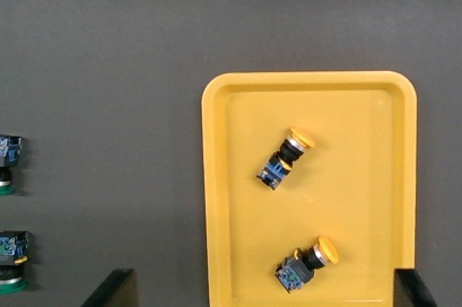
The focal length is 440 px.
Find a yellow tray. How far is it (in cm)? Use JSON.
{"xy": [373, 195], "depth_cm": 57.6}
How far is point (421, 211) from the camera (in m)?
0.578
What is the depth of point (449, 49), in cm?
55.6
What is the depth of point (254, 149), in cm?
57.7
